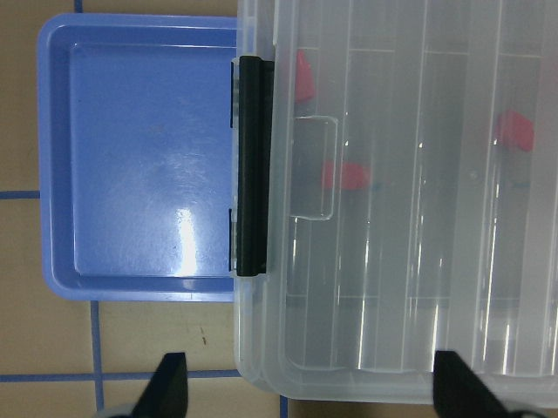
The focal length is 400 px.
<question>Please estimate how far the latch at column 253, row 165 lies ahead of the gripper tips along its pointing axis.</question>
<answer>17.7 cm.</answer>
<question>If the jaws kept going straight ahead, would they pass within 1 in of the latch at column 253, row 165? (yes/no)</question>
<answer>No.</answer>
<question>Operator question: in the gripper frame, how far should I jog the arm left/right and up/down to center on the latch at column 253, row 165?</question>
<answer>Left by 3.5 cm; up by 7.6 cm.</answer>
